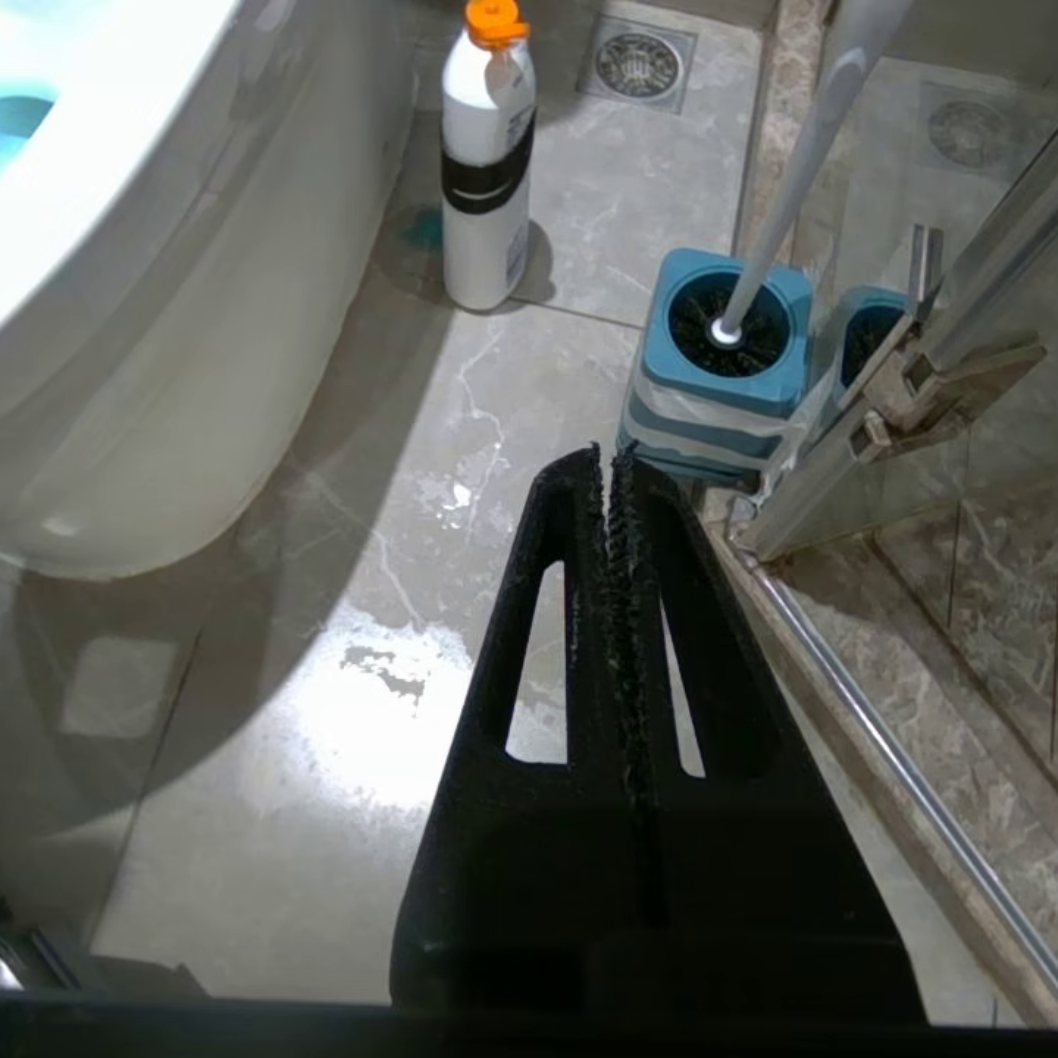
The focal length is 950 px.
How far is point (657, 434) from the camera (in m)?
0.648
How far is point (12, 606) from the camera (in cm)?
72.9
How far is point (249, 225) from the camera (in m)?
0.562
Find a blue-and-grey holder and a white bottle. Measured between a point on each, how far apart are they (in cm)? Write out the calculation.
Blue-and-grey holder: at (723, 368), depth ≈ 60.1 cm
White bottle: at (485, 163), depth ≈ 63.3 cm
Offset in the image plane ≈ 20.8 cm
Depth offset = 63.3 - 60.1 = 3.2 cm
Total distance = sqrt(offset in the image plane^2 + depth offset^2) = sqrt(20.8^2 + 3.2^2) = 21.0 cm
